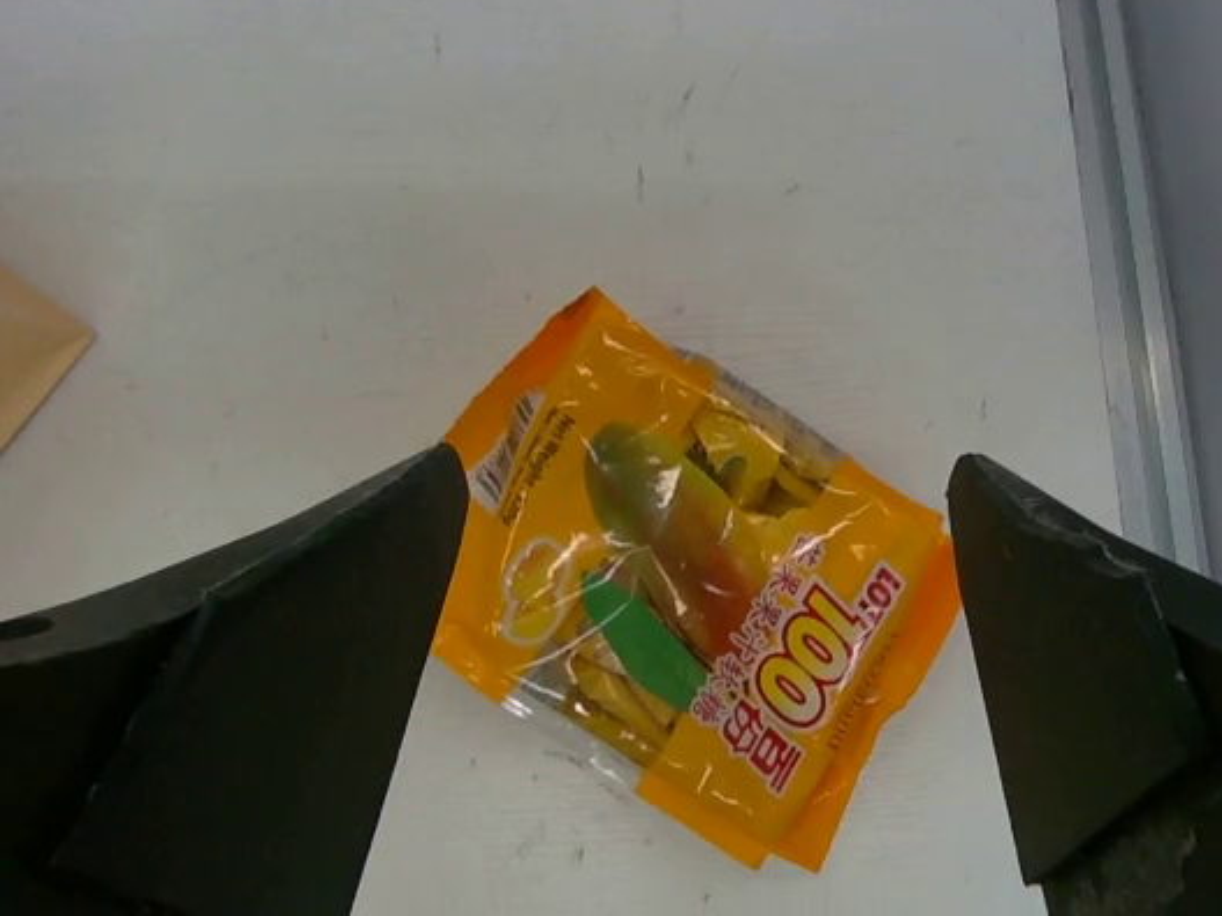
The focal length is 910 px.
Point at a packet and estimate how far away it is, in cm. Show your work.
Pixel: (687, 580)
Edges: (453, 432), (887, 718)
Apparent span = sqrt((887 - 453)^2 + (718 - 432)^2) = 520 px
True span: about 17.5 cm
Depth = focal length * true span / apparent span = 910 * 17.5 / 520 = 30.6 cm
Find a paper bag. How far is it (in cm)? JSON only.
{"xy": [42, 337], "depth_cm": 33.9}
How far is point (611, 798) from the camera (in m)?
0.347
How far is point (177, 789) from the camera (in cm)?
7.5
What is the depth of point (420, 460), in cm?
13.6
